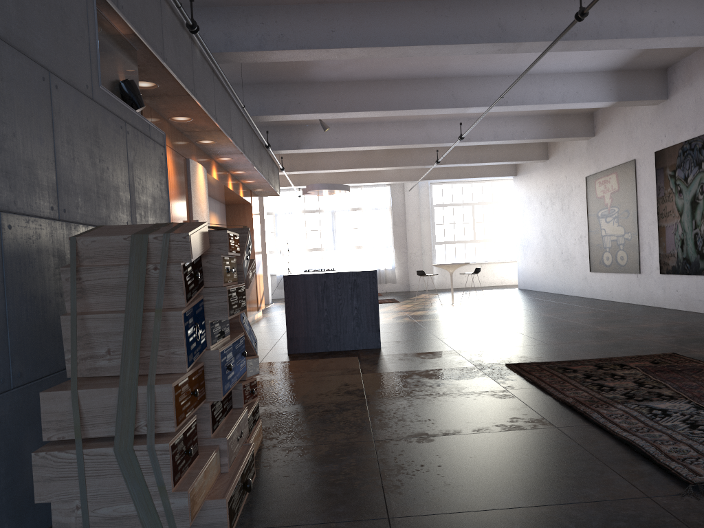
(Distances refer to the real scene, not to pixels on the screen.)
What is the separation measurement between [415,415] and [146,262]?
234 centimetres

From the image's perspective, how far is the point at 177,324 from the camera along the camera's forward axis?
7.77 feet

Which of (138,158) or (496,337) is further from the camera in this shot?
(496,337)

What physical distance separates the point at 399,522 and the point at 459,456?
0.85 m

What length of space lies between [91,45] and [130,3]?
887 millimetres

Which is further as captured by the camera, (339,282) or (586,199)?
(586,199)

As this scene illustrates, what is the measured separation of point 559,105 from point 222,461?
898 cm

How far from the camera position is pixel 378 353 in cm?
703

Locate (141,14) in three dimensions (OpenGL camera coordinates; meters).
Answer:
(-1.67, 1.85, -4.29)

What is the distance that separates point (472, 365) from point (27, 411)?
419cm

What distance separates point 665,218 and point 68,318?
33.0 feet

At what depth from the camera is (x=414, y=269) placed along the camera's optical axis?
21.2 m

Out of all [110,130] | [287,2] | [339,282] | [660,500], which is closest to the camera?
[660,500]

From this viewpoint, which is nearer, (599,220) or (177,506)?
(177,506)

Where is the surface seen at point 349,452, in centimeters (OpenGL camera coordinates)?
(-16, -98, -341)

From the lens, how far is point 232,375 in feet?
9.78

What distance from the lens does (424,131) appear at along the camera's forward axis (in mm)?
12700

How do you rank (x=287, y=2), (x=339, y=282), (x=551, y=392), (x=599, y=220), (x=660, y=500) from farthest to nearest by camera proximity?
(x=599, y=220) → (x=339, y=282) → (x=287, y=2) → (x=551, y=392) → (x=660, y=500)

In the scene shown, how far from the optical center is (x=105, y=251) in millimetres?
2392

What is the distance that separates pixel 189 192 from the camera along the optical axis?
7.38 meters

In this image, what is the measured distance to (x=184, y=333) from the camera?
7.83ft

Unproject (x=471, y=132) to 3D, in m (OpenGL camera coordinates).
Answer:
(1.97, 3.04, -12.76)

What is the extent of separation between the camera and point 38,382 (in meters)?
2.58
